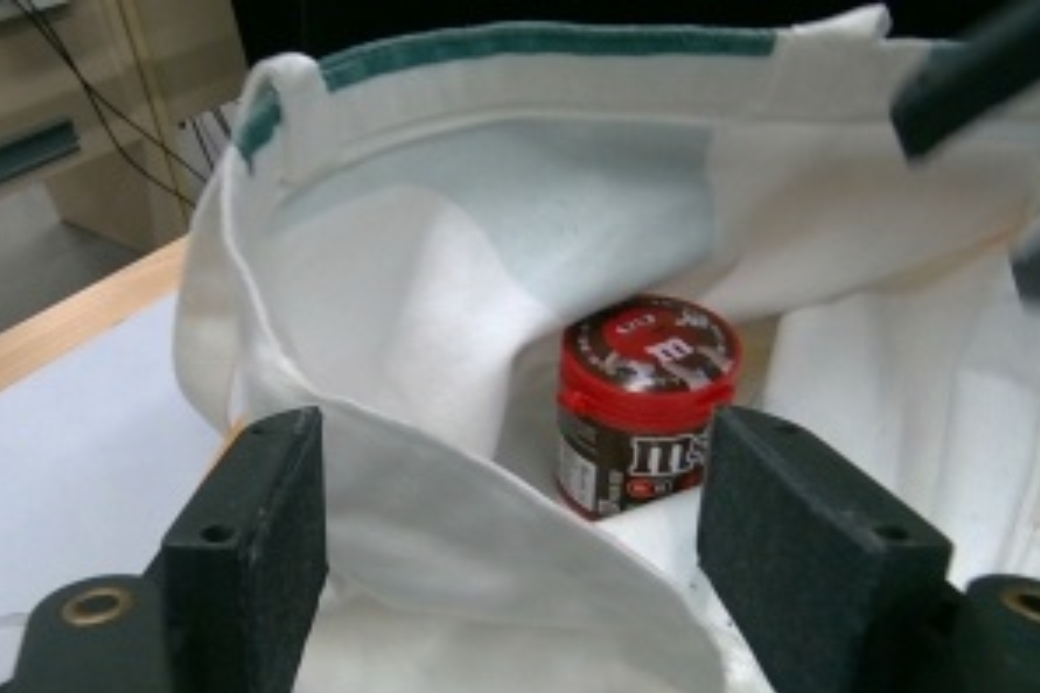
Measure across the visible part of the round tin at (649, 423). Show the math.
True size ≈ 7.7 cm
Opposite edges: (649, 295), (649, 498)
Size in the image = 498 - 295 = 203 px
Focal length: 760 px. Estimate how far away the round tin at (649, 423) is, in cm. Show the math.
Distance = focal length · true size / size in the image = 760 · 7.7 / 203 = 28.8 cm
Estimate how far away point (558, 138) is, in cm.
26.5
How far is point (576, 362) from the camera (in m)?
0.272
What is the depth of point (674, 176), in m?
0.277
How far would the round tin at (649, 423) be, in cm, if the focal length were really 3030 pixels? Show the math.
Distance = focal length · true size / size in the image = 3030 · 7.7 / 203 = 114.9 cm
